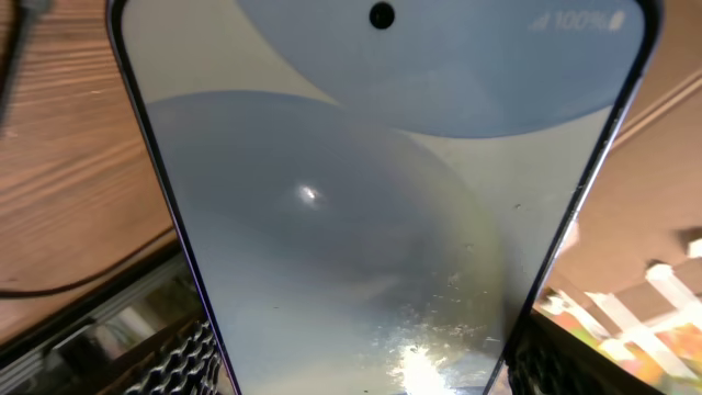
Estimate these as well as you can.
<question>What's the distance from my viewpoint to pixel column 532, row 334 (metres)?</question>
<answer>Pixel column 532, row 334 sits about 0.080 m away.</answer>
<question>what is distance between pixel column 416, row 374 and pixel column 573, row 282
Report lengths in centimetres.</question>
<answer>They're about 105.1 cm apart.</answer>
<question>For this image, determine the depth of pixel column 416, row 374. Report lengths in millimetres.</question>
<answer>Maybe 93 mm.</answer>
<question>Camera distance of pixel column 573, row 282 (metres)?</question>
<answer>Roughly 0.952 m.</answer>
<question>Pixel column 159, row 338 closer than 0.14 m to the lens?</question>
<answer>Yep</answer>
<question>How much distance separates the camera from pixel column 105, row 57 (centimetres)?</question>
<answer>Close to 18.2 cm.</answer>
